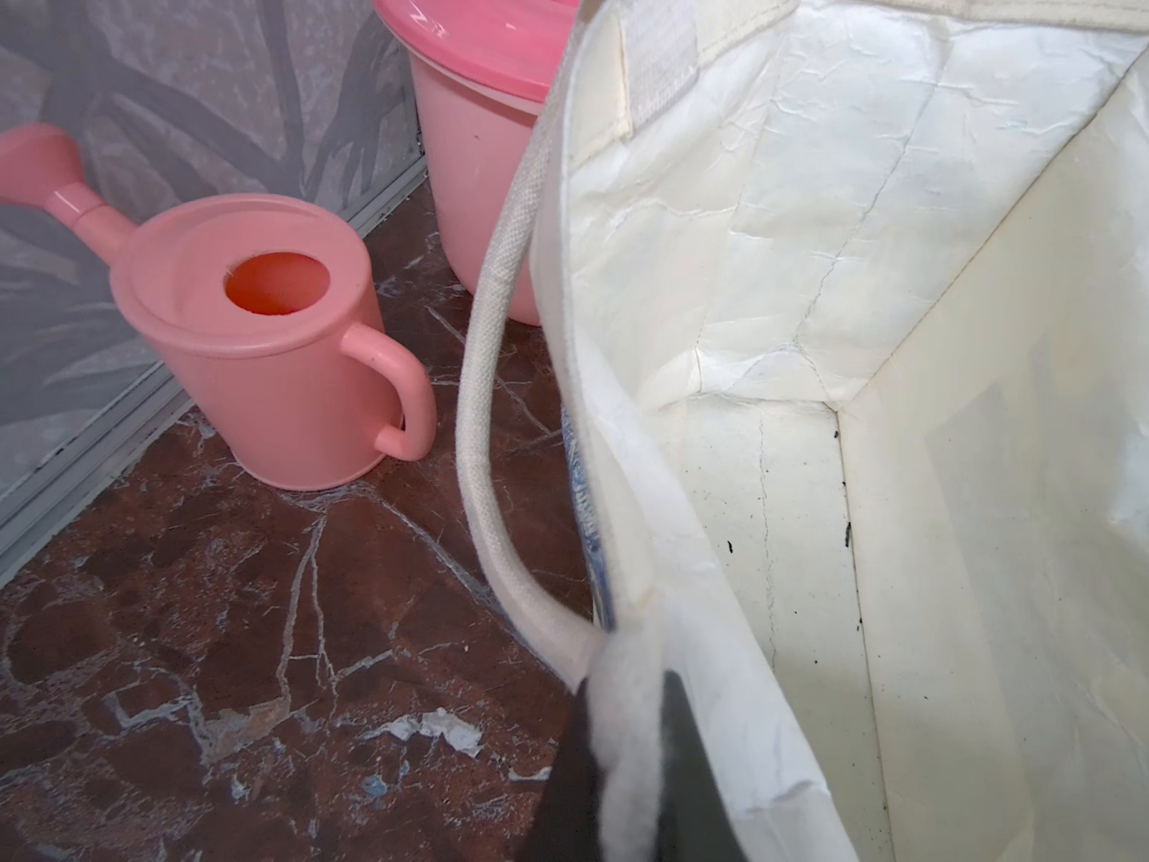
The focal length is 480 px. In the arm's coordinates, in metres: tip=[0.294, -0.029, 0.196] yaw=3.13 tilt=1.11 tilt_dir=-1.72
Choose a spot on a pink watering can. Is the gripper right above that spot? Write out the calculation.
Pink watering can: pixel (240, 279)
Going straight down, the gripper lands at: (530, 761)
Offset right in the picture ≈ -0.158 m
Offset up in the picture ≈ 0.163 m
Picture right, in the arm's axes = (cos(yaw), sin(yaw)) = (cos(3.13), sin(3.13)) = (-1.000, 0.012)
Picture up, in the arm's axes = (-sin(yaw), cos(yaw)) = (-0.012, -1.000)
Move = offset right × picture right + offset up × picture up = -0.158 × (-1.000, 0.012) + 0.163 × (-0.012, -1.000) = (0.156, -0.165) m
New position = tip + move = (0.294, -0.029) + (0.156, -0.165) = (0.450, -0.194) m
Length of the move = √(0.156² + (-0.165)²) = 0.227 m
Lined up (within 0.02 m)? 0.227 ≥ 0.02, so no
